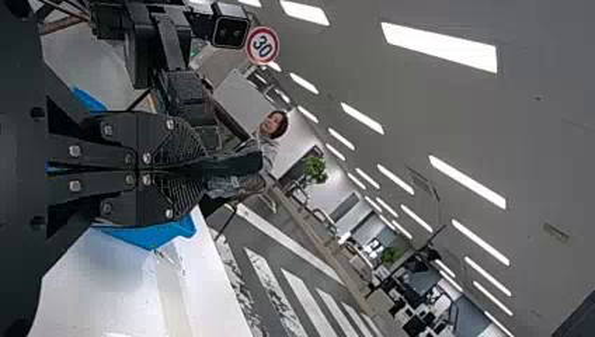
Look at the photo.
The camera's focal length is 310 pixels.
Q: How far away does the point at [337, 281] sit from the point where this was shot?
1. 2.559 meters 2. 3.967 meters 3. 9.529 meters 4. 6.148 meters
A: 4.
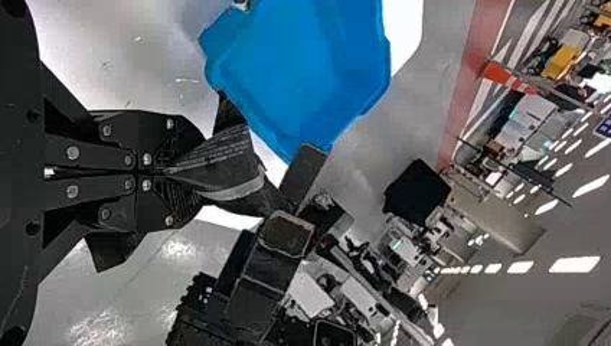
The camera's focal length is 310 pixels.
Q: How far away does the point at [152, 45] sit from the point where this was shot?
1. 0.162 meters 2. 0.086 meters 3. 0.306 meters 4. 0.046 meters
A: 3.
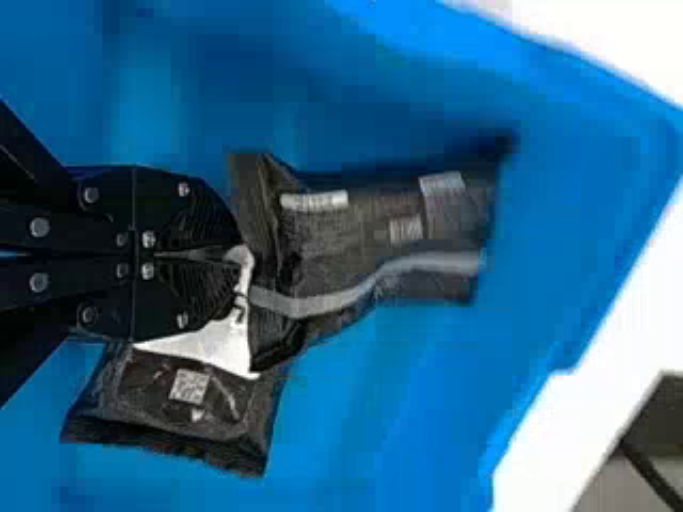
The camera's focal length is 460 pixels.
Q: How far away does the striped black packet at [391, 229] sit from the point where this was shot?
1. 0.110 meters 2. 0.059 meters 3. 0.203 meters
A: 3.
